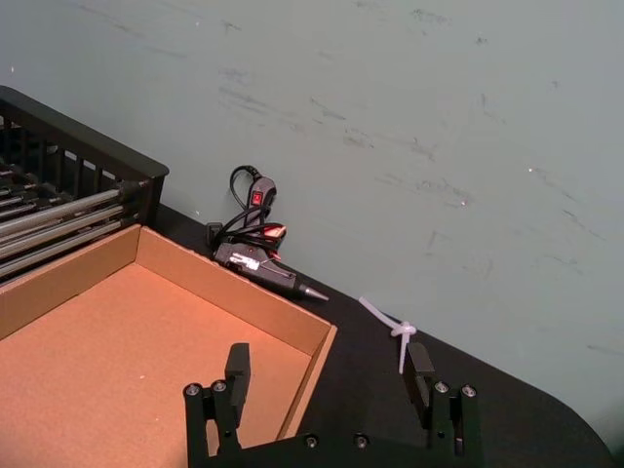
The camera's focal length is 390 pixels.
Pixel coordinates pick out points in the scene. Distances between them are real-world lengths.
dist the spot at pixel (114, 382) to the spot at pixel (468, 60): 36.8 centimetres
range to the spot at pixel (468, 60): 32.3 centimetres
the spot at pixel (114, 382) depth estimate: 25.3 centimetres
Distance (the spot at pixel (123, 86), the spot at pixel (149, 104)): 3.9 centimetres
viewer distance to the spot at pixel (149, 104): 43.4 centimetres
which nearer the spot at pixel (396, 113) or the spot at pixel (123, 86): The spot at pixel (396, 113)
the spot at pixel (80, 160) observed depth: 35.3 centimetres
